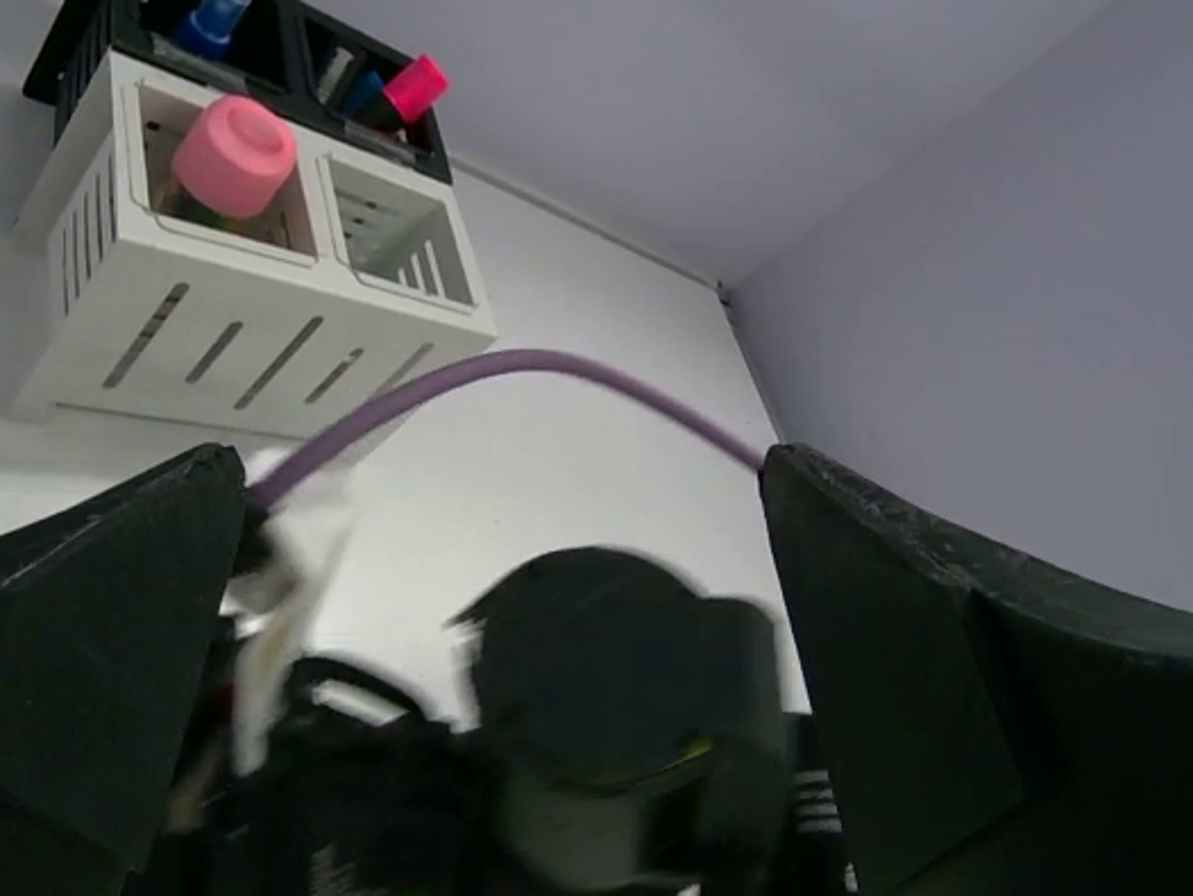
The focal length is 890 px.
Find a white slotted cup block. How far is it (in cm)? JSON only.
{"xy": [168, 318], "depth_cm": 36.1}
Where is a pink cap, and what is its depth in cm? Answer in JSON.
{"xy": [234, 159], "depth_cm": 35.5}
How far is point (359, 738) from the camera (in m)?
0.24
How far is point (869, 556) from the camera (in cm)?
10.4
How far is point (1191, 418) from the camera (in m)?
0.71
